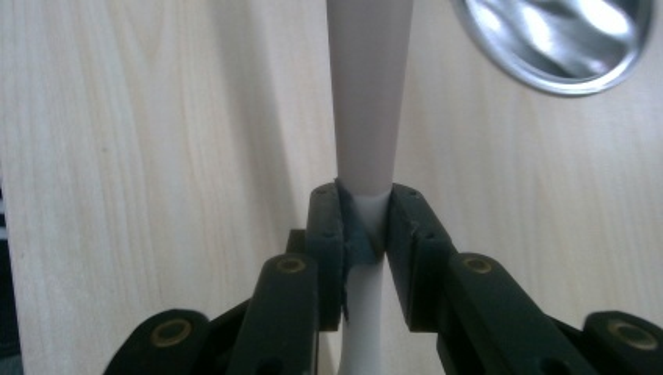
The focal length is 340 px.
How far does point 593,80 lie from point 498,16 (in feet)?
0.232

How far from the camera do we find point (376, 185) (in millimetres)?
90

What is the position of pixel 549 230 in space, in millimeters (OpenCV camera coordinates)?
(124, 24, 191)

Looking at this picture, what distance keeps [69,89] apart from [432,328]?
168mm

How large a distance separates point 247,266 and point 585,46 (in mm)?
226

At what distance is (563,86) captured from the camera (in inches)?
7.66

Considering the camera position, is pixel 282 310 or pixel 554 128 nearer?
pixel 282 310

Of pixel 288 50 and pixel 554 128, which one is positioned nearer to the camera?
pixel 288 50

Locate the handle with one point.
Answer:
[369, 94]

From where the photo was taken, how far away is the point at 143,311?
14.5 centimetres

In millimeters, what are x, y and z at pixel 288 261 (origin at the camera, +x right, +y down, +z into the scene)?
(-9, 16, 73)

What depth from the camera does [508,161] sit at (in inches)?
7.39

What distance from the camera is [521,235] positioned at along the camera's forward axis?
187 millimetres

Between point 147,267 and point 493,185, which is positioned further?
point 493,185

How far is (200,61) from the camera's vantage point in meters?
0.156

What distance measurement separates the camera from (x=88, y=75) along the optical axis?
146 mm

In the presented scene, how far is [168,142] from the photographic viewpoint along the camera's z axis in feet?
0.495

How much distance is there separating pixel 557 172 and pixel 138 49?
0.227 metres
